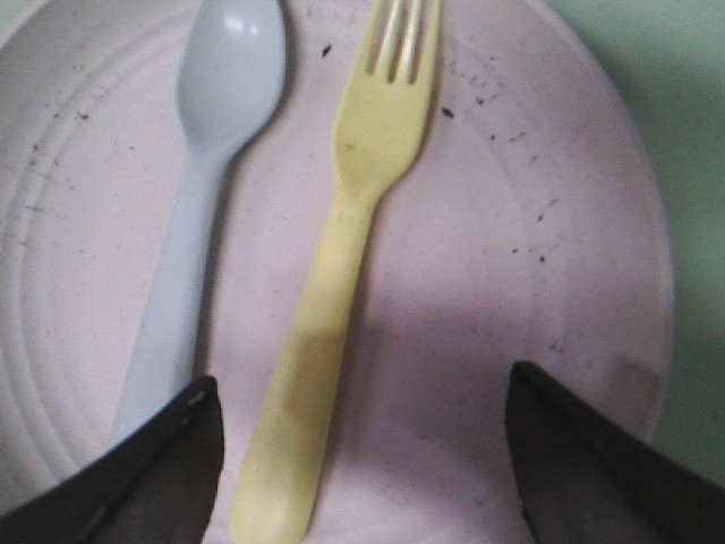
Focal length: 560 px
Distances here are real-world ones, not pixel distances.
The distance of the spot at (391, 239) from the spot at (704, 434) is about 9.5 centimetres.
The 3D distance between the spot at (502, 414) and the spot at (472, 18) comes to 10.4 centimetres.
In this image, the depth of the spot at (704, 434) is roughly 14.4 centimetres.
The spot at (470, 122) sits 15.4 centimetres from the camera.
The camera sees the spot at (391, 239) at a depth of 15.6 centimetres.
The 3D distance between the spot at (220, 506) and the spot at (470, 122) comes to 12.7 centimetres.
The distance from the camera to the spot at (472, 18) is 14.7 centimetres.
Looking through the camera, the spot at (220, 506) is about 15.7 centimetres away.
